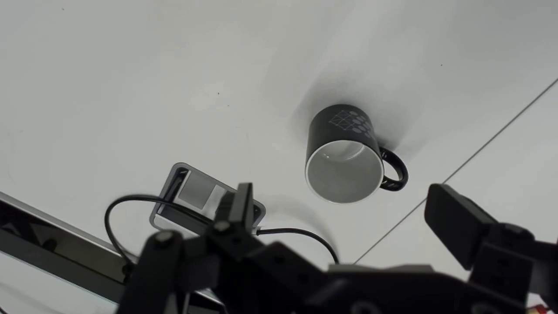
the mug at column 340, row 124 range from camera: 14.0 inches
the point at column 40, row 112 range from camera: 18.8 inches
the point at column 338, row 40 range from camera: 14.6 inches
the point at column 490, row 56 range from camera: 14.1 inches
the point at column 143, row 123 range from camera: 18.3 inches
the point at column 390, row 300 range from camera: 3.3 inches
